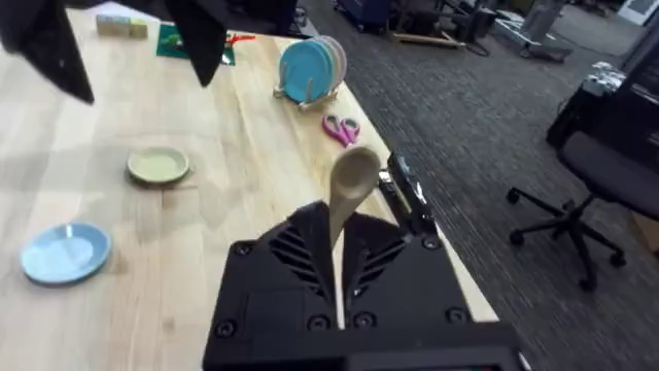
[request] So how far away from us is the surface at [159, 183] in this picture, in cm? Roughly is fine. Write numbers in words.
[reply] Fifty-two centimetres
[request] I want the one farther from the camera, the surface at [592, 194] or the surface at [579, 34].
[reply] The surface at [579, 34]
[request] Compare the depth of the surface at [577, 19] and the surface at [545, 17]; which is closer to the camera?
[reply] The surface at [545, 17]
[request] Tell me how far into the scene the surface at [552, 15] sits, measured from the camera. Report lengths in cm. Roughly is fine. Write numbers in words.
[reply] Four hundred sixty centimetres
